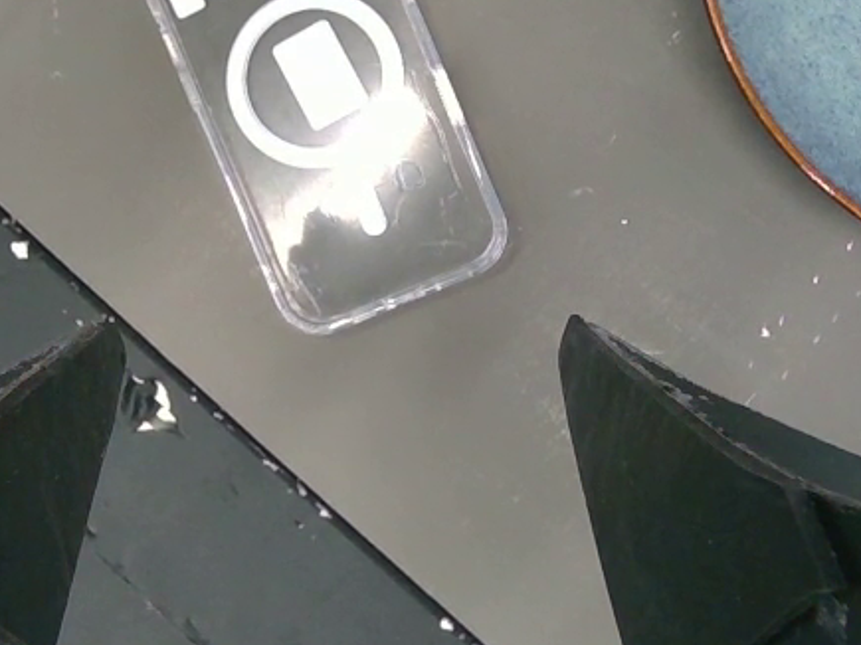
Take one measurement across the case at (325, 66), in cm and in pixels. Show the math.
Real size ≈ 7.6 cm
Opposite edges: (202, 119), (424, 25)
Apparent size = √((424 − 202)² + (119 − 25)²) = 241 px
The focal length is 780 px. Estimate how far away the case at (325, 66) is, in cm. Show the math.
Distance from the camera = focal length × real size ÷ apparent size = 780 × 7.6 ÷ 241 = 24.6 cm
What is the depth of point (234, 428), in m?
0.252
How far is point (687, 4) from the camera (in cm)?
23.4
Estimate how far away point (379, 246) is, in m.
0.245
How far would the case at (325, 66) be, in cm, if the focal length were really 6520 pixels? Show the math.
Distance from the camera = focal length × real size ÷ apparent size = 6520 × 7.6 ÷ 241 = 205.6 cm
